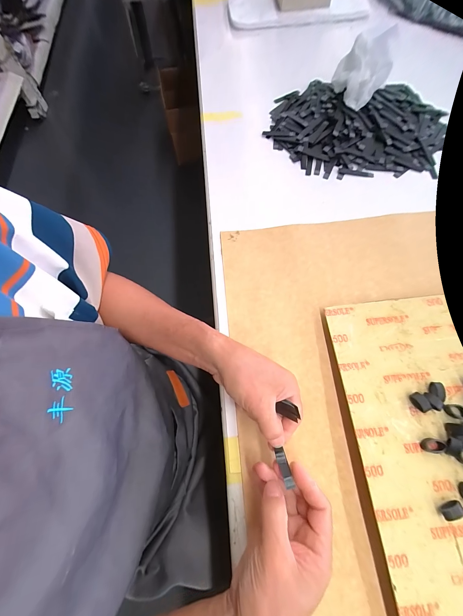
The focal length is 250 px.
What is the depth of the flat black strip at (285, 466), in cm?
24.5
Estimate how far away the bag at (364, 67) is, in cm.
41.8
